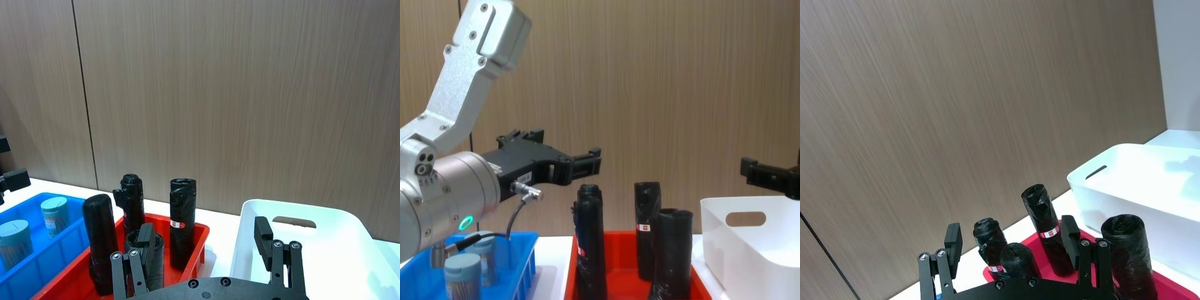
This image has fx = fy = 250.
How far away from the viewer does the white box at (299, 210) sit, in centimetres? Answer: 46.2 cm
distance camera the blue box at (70, 242)
Report lengths in centimetres. Answer: 45.3 cm
What is the distance between the camera and the surface at (157, 155), in centimetres? Answer: 64.9 cm
Relative to the camera, is the surface at (238, 97) farther off than the surface at (117, 134)? (yes/no) Answer: no
nearer the camera? the surface at (160, 183) or the surface at (325, 182) Answer: the surface at (325, 182)
Would the surface at (230, 59) be more than 20 cm from the camera in this shot? (yes/no) Answer: yes
